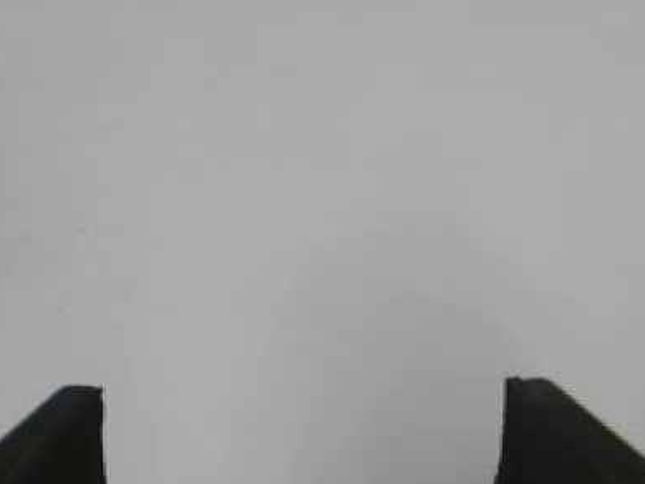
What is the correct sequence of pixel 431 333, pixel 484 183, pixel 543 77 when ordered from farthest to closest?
pixel 543 77 > pixel 484 183 > pixel 431 333

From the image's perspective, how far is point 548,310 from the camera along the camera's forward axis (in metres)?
0.41

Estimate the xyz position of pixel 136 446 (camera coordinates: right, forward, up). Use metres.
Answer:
(-0.083, 0.361, -0.092)

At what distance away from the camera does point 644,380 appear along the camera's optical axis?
1.251 ft

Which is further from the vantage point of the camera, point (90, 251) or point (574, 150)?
point (574, 150)

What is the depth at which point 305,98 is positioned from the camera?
49.6 centimetres

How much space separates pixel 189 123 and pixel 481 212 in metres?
0.18

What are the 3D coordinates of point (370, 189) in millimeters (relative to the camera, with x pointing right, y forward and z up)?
(27, 453, 29)

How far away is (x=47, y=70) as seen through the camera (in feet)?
1.67

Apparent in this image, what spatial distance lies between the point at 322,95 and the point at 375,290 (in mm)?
146

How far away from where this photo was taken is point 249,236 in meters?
0.43

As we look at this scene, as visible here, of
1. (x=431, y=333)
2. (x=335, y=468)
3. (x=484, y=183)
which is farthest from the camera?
(x=484, y=183)

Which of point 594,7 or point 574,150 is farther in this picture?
point 594,7

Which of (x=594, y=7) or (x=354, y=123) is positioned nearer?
(x=354, y=123)

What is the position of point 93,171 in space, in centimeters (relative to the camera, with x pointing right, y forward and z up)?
(-12.9, 46.0, 4.0)

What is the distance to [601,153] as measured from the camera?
47.0cm

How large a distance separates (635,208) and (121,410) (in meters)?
0.29

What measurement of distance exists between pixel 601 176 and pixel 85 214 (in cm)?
28.5

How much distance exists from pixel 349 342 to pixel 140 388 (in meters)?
0.10

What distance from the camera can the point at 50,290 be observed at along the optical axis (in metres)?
0.41

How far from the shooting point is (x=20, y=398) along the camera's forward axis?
37.5 cm

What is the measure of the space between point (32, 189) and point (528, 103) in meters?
0.29

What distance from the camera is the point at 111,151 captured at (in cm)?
47.0
